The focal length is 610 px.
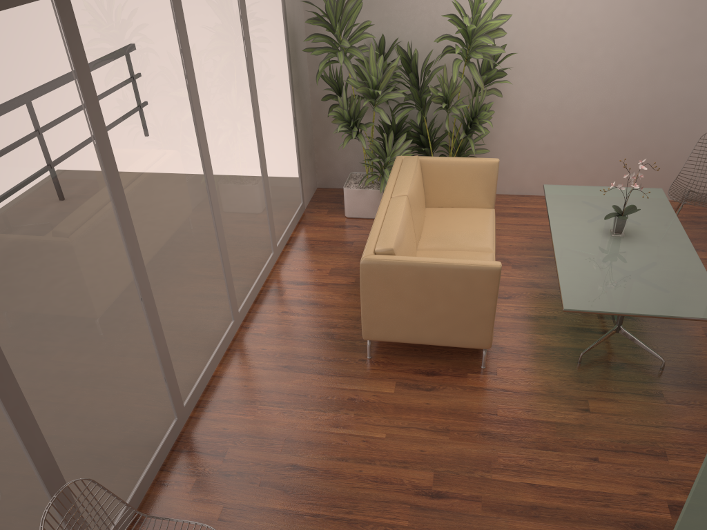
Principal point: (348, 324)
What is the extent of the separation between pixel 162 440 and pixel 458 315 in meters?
1.95

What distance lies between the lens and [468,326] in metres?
3.93

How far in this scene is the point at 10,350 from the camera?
7.45ft

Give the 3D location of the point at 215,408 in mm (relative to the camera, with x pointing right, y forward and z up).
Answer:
(-861, 3913, -544)

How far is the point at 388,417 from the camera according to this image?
378 centimetres

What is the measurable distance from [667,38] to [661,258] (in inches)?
95.1

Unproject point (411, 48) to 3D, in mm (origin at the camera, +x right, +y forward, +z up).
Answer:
(538, 5263, 2380)

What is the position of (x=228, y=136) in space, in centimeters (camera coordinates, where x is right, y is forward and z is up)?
(-82, 415, 127)

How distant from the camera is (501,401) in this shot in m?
3.85

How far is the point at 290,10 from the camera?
5.28 metres

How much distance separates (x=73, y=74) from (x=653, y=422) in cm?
355

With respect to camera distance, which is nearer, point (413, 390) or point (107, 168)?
point (107, 168)

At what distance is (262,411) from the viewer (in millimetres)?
3871

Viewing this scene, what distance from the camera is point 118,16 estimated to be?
2.79 m

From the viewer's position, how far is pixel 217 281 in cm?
413

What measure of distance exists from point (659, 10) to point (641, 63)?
0.43 meters

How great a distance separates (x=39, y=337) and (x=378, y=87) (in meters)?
3.69

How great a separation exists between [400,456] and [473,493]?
470 mm

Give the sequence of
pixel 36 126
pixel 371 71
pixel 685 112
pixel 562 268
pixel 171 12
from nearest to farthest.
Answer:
pixel 36 126 → pixel 171 12 → pixel 562 268 → pixel 371 71 → pixel 685 112

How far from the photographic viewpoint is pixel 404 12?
551 cm

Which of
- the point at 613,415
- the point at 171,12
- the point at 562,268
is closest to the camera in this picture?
the point at 171,12

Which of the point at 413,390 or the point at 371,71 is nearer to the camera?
the point at 413,390

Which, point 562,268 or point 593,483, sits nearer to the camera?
point 593,483
